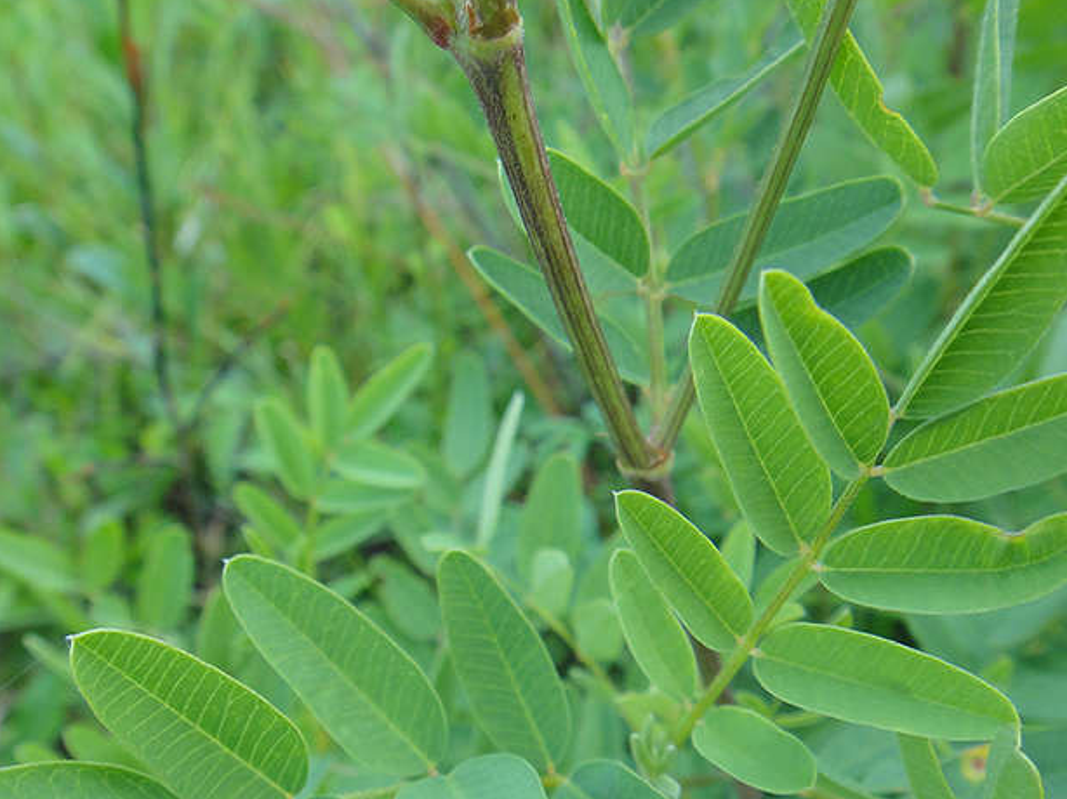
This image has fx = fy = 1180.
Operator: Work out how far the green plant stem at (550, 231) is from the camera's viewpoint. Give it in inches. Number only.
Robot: 3.8
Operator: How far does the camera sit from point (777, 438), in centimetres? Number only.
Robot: 9.9
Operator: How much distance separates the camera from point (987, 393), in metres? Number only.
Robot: 0.095
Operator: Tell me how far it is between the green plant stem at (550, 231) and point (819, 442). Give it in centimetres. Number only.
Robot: 2.9
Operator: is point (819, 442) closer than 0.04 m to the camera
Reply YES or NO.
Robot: NO
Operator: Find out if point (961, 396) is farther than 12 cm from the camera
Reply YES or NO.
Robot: NO
